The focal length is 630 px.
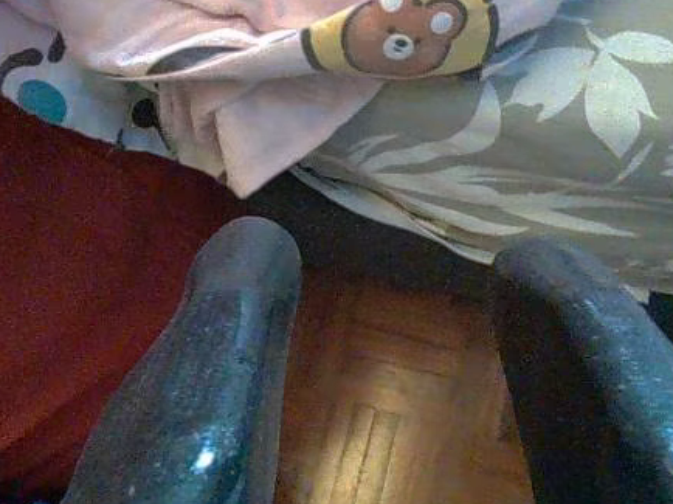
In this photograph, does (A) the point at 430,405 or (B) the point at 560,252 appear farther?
(A) the point at 430,405

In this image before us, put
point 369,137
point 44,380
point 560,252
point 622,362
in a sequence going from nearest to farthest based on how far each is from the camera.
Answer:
point 622,362 < point 560,252 < point 369,137 < point 44,380

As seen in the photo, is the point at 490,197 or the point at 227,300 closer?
the point at 227,300

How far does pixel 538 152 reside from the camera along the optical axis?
12.75 inches

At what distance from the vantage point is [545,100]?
0.30 metres

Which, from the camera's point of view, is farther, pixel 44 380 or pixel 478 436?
pixel 478 436

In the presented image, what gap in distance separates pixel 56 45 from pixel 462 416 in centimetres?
50.3

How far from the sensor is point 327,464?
2.156ft

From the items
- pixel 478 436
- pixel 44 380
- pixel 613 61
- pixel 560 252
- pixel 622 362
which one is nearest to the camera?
pixel 622 362

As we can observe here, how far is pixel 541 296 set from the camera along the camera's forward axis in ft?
0.27

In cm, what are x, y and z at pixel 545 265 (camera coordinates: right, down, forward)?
(2.8, 0.2, 8.5)

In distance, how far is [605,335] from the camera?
6.8 centimetres

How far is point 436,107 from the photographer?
318 mm

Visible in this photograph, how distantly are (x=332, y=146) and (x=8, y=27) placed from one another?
0.18m

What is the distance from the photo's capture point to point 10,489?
505mm

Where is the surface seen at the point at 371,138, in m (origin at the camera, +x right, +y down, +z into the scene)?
(0.019, -0.065, 0.357)

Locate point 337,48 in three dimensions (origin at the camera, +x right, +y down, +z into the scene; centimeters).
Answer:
(0.0, -8.2, 25.1)

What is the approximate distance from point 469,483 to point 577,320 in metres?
0.60

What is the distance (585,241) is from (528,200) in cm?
5.8

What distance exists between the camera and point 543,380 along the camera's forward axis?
0.08 meters

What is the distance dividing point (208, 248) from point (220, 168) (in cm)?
29.8

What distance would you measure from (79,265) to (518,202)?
0.33 meters

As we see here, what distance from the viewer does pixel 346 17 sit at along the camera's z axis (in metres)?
0.24
